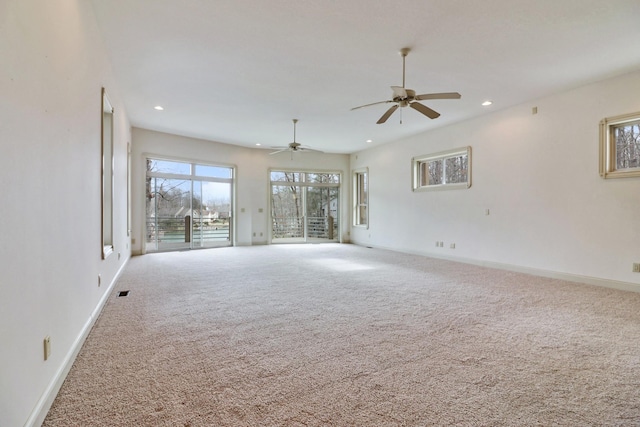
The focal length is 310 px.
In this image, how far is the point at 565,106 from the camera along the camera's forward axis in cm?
497

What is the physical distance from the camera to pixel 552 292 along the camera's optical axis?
421 centimetres

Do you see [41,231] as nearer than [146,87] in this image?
Yes

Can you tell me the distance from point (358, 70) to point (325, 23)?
1.17 m

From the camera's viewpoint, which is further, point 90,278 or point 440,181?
point 440,181

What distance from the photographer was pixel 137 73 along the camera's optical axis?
14.5 ft

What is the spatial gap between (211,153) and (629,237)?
8.82m

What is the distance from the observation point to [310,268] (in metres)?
5.89

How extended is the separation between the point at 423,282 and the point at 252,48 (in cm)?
398

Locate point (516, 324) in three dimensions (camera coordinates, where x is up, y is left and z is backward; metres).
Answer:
(-1.07, -1.90, -2.99)

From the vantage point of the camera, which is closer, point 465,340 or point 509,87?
point 465,340

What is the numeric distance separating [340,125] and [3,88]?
6.13 metres

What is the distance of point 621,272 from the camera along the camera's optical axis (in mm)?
4391

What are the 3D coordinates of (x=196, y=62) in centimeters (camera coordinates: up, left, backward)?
(197, 161, -405)

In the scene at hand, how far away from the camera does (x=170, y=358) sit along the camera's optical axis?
2.25 meters

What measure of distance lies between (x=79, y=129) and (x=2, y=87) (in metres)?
1.36

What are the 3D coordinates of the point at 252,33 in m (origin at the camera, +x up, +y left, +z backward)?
(1.96, 0.73, -3.37)

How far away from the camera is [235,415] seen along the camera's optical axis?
163cm

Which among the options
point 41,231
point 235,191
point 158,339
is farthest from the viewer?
point 235,191

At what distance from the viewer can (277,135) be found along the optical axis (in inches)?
313

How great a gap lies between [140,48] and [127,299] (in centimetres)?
303

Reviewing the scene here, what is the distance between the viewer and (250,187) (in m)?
9.52

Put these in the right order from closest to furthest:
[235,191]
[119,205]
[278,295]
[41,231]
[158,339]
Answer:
1. [41,231]
2. [158,339]
3. [278,295]
4. [119,205]
5. [235,191]
